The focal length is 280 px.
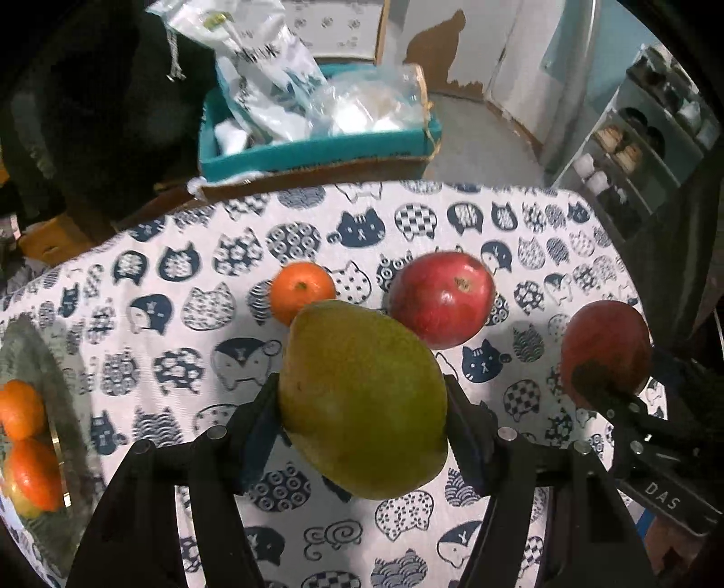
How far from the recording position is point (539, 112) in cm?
101.0

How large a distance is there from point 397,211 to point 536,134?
157.7 cm

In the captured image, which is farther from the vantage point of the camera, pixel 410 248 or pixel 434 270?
pixel 410 248

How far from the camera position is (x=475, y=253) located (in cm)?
24.2

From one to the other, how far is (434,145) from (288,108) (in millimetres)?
229

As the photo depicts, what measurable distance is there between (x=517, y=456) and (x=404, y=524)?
0.462 feet

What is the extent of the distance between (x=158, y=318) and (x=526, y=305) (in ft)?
1.05

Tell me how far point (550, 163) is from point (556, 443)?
1392mm

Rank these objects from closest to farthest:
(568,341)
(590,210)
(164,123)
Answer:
(568,341), (590,210), (164,123)

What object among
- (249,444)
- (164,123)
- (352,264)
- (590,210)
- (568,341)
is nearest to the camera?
(249,444)

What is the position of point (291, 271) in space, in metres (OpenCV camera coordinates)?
(-0.043, -0.021, 0.168)

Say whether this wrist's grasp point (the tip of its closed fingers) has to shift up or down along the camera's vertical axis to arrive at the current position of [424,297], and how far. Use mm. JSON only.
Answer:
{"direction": "up", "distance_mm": 39}

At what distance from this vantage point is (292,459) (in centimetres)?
15.9

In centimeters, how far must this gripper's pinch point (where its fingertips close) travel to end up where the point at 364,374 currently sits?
5.1

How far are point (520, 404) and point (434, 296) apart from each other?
0.431 ft

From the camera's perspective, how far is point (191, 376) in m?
0.16

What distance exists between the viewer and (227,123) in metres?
0.35

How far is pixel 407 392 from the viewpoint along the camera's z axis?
0.266 feet

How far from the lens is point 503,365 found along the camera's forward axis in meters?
0.21

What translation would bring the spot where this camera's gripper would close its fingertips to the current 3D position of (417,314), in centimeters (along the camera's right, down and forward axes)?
(3.6, -2.9, 3.7)

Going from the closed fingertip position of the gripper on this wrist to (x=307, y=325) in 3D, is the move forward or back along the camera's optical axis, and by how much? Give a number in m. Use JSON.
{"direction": "back", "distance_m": 0.035}

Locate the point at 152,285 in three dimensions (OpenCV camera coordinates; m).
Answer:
(-0.165, -0.016, 0.176)

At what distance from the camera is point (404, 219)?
23.2 cm

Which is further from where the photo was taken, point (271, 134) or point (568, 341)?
point (271, 134)

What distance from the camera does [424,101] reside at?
0.30 meters

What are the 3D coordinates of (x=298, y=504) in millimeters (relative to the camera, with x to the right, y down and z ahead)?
(-40, 131, 145)

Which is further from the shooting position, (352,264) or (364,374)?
(352,264)
